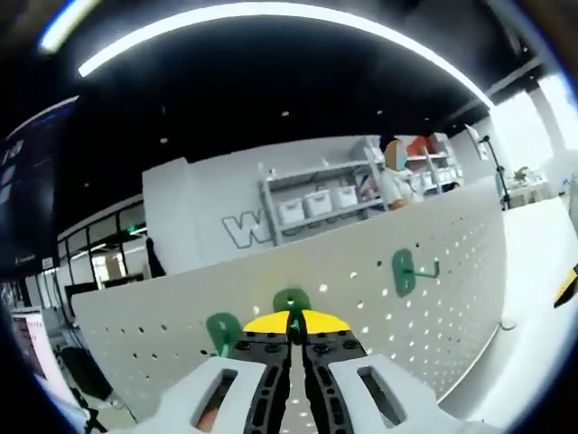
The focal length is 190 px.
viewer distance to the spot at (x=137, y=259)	2.53 m
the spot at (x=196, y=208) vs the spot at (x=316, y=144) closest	the spot at (x=196, y=208)
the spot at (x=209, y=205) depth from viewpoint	2.50 m
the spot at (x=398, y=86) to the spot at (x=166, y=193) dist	3.75 m
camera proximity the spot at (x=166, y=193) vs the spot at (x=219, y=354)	the spot at (x=219, y=354)
